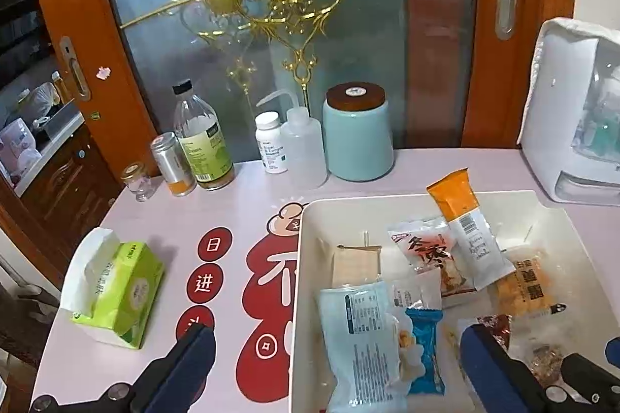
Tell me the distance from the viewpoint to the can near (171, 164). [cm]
47.0 cm.
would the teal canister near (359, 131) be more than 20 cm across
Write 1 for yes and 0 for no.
0
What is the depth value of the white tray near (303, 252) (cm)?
30.9 cm.
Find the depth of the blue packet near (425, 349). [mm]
233 mm.
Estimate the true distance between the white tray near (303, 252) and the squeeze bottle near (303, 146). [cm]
20.0 cm.
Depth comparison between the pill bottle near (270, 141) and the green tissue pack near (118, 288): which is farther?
The pill bottle.
